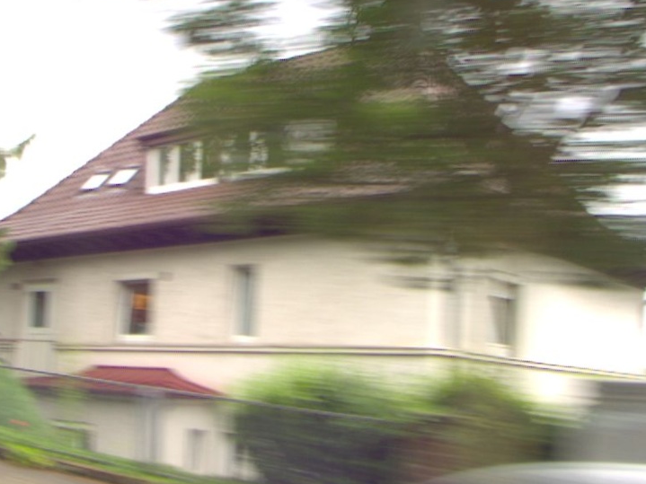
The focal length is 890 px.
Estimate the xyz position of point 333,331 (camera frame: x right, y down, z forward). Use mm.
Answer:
(152, 1379, 14347)

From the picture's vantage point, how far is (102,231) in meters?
16.8

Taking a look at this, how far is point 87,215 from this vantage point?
62.4ft

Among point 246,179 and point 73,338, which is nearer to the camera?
point 246,179

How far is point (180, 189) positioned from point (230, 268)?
3.28 m

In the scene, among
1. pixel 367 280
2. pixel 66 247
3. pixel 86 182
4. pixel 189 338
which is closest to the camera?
pixel 367 280

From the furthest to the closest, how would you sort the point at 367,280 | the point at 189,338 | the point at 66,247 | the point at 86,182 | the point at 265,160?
1. the point at 86,182
2. the point at 66,247
3. the point at 189,338
4. the point at 367,280
5. the point at 265,160

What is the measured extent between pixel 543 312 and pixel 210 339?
19.2 ft

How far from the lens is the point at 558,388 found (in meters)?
16.8

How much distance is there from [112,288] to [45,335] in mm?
2522

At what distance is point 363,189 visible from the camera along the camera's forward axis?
19.2ft

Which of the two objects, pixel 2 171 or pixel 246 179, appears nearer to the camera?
pixel 246 179

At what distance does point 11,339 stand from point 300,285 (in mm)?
8361

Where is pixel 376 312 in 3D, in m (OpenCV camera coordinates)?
(0.78, 1.06, 13.94)

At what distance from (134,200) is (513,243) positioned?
15.4 meters

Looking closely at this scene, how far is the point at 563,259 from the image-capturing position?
5969mm

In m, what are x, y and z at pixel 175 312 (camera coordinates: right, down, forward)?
(-2.77, 1.26, 16.47)

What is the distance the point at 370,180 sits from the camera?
5699 millimetres

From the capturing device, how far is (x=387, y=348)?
1364 centimetres

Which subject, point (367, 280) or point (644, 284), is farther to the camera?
point (367, 280)

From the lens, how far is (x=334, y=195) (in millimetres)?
5457

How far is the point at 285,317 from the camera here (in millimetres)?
14975

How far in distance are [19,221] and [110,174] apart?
2607 millimetres
